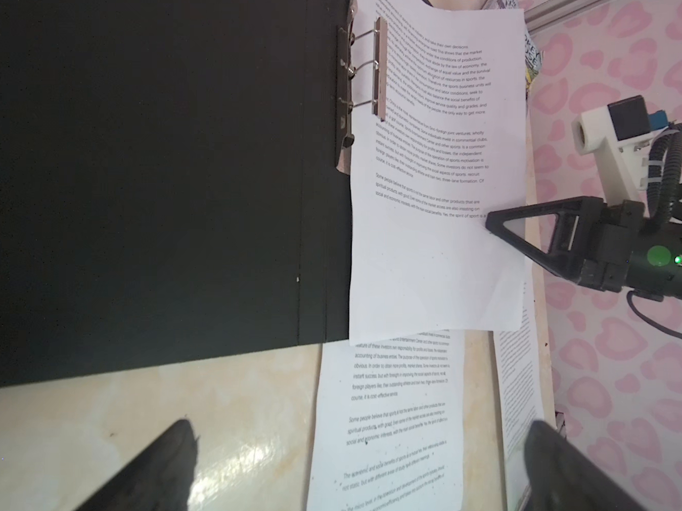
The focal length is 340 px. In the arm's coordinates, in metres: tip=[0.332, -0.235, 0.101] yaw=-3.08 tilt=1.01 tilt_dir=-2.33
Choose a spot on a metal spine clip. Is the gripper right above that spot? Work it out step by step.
Metal spine clip: pixel (344, 79)
Spot straight below the gripper: (195, 388)
Offset right in the image ≈ 0.085 m
Offset up in the image ≈ 0.175 m
Image right, in the arm's axes = (cos(yaw), sin(yaw)) = (cos(-3.08), sin(-3.08)) = (-0.998, -0.062)
Image up, in the arm's axes = (-sin(yaw), cos(yaw)) = (0.062, -0.998)
Move = offset right × image right + offset up × image up = 0.085 × (-0.998, -0.062) + 0.175 × (0.062, -0.998) = (-0.074, -0.180) m
Goal = tip + move = (0.332, -0.235) + (-0.074, -0.180) = (0.258, -0.415) m
Length of the move = √((-0.074)² + (-0.180)²) = 0.195 m
Lined up (within 0.02 m)? 0.195 ≥ 0.02, so no
